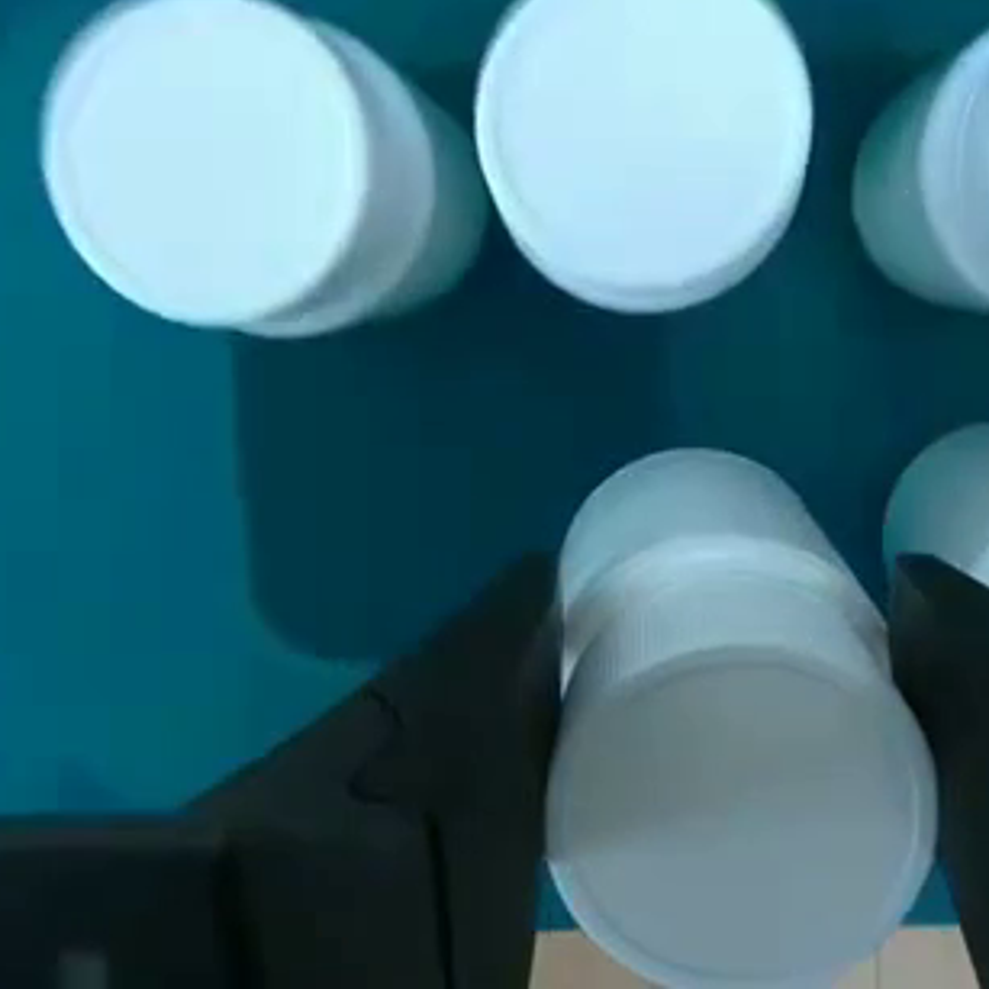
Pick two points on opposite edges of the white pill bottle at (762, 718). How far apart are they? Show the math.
True size ≈ 3.1 cm
Edge pixels: (562, 718), (916, 718)
Size in the image = 916 - 562 = 354 px
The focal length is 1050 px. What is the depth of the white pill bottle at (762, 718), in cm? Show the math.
Distance = focal length · true size / size in the image = 1050 · 3.1 / 354 = 9.2 cm
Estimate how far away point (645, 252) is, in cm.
11.0
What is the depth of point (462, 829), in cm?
6.6
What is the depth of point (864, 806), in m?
0.091
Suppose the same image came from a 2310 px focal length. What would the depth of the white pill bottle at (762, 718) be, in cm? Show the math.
Distance = focal length · true size / size in the image = 2310 · 3.1 / 354 = 20.2 cm
